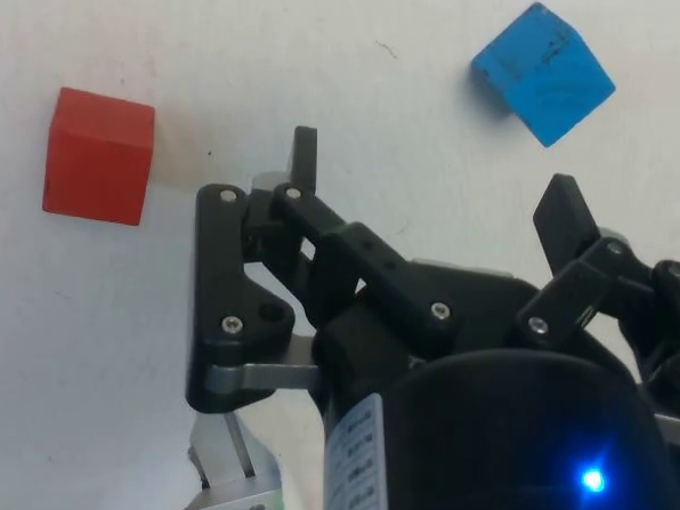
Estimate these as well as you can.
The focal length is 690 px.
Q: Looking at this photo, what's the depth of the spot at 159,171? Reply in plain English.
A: The depth of the spot at 159,171 is 16.5 inches.
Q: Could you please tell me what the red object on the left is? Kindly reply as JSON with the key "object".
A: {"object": "cube"}
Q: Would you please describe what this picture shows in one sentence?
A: A black robotic gripper with a glowing blue light is open above a whitish surface on which two coloured blocks rest, one on either side of the view.
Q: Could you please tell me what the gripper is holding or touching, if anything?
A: Nothing; it's empty.
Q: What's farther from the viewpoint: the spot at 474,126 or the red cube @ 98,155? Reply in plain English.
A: Comparing the red cube @ 98,155 and the spot at 474,126, the more distant object is the spot at 474,126.
